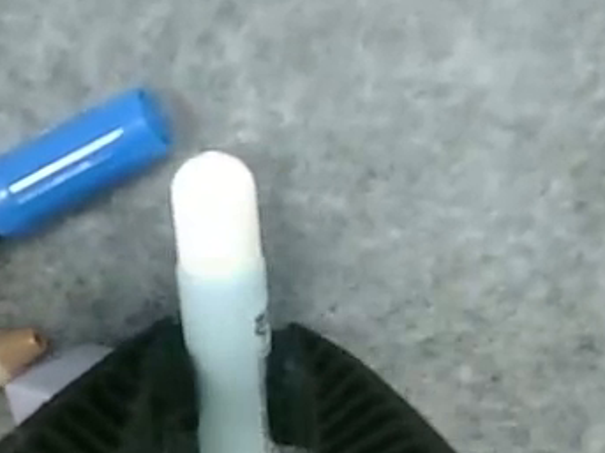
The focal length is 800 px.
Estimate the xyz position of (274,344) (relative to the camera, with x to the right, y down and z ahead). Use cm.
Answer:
(-0.4, 1.9, 12.7)

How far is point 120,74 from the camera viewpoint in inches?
4.61

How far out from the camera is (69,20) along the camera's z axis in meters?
0.114

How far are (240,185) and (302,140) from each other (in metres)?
0.015

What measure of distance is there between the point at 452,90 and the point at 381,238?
2.5cm

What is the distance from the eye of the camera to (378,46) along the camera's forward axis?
117 mm

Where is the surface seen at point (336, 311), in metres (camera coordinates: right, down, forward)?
(0.006, 0.014, 0.135)

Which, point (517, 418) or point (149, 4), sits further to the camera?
point (517, 418)

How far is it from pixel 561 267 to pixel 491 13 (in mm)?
42

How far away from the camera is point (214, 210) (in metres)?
0.112

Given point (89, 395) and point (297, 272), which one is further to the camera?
point (297, 272)

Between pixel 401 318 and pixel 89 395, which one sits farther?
pixel 401 318

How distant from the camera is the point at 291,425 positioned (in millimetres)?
120

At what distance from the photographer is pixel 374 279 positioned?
13.2 cm

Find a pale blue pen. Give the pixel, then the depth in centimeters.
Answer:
[230, 436], 12.5 centimeters

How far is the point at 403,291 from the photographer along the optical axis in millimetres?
133

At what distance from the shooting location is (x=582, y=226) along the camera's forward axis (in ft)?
0.420
